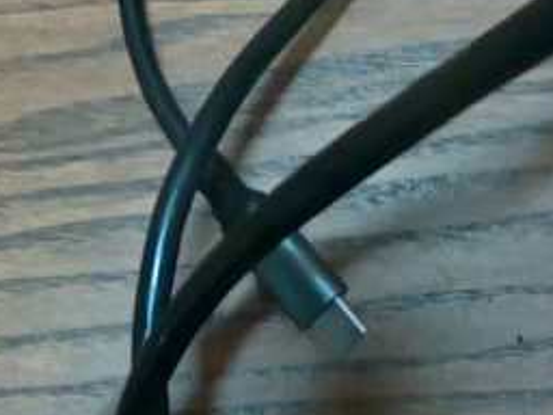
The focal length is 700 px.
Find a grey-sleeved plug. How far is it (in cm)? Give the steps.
Location: (303, 284)
Opposite edges: (292, 316), (339, 278)
Size in pixels = √((339 − 292)² + (316 − 278)²) = 60 px
Physical size ≈ 1.0 cm
Distance = focal length × physical size ÷ size in pixels = 700 × 1.0 ÷ 60 = 11.7 cm
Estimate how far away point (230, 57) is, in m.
0.133
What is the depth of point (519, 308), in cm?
11.8
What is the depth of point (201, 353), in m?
0.124
